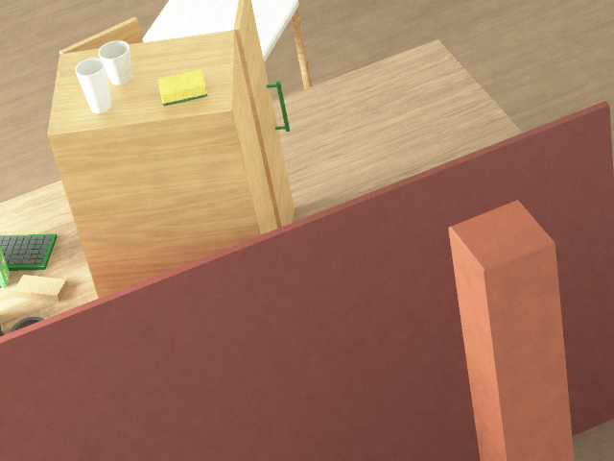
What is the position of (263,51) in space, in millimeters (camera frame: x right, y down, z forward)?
(-136, -559, 5653)

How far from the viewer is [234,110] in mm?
3936

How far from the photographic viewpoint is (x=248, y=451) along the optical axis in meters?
4.42

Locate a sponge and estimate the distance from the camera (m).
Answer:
[182,87], 3.931 m

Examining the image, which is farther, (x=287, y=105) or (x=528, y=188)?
(x=287, y=105)

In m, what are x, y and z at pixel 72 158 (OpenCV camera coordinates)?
(-0.515, -0.157, 3.972)

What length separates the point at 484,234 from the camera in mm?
3514

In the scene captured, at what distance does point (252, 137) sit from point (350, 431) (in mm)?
810

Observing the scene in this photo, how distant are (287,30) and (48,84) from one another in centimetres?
88.3

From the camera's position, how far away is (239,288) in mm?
4104

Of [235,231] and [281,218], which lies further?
[281,218]

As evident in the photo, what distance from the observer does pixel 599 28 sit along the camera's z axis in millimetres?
6260

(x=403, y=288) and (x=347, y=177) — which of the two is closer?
(x=403, y=288)

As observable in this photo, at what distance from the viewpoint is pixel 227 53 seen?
4061mm

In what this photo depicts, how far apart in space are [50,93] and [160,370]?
99.58 inches

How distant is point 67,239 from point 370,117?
0.90 metres

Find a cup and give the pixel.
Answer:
(94, 84)

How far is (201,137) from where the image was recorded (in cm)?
393.9

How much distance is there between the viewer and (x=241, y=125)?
4.03 metres
